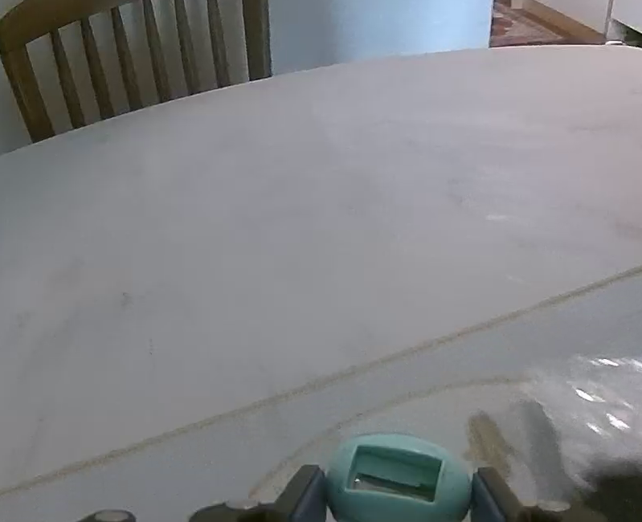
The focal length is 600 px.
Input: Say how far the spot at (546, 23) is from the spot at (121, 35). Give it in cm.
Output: 208.0 centimeters.
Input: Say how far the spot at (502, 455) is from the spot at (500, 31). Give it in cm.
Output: 244.0 centimeters.
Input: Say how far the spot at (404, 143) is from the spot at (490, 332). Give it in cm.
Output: 14.8 centimeters.
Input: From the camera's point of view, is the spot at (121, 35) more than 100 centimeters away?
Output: Nope.
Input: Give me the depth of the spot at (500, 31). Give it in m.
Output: 2.295 meters.
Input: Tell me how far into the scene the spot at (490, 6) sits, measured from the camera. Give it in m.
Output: 1.097 meters.
